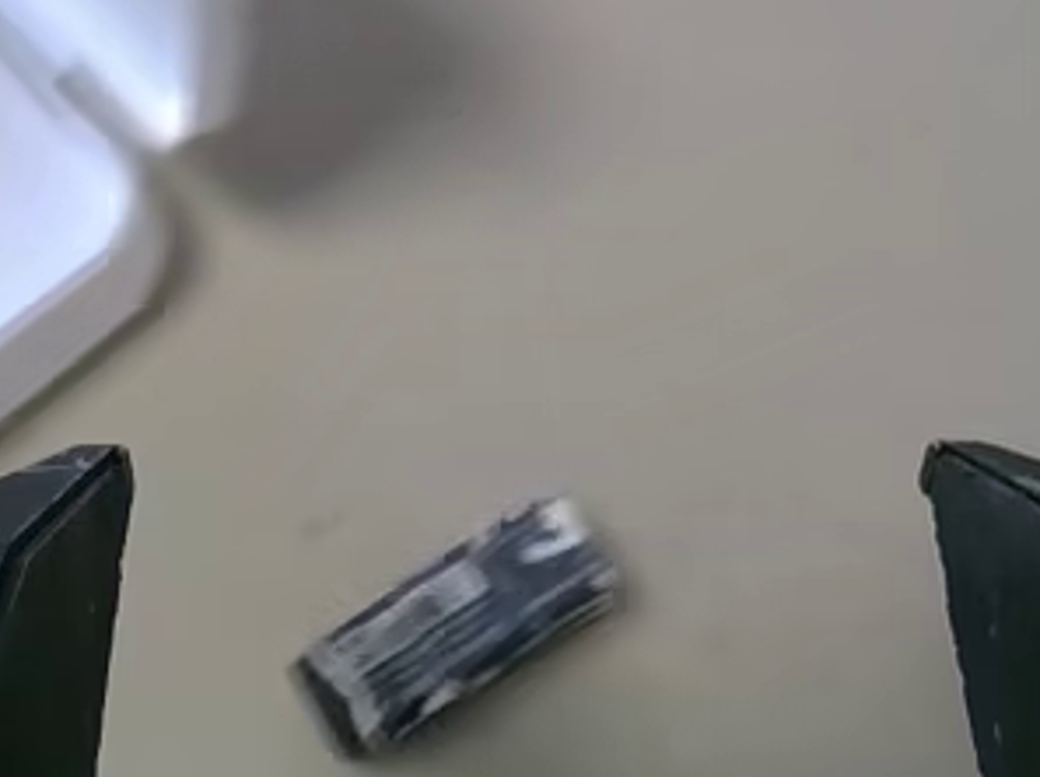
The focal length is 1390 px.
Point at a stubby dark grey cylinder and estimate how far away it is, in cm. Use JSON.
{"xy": [460, 624], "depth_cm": 17.7}
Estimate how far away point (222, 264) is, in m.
0.213
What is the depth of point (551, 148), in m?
0.215
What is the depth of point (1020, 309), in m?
0.197
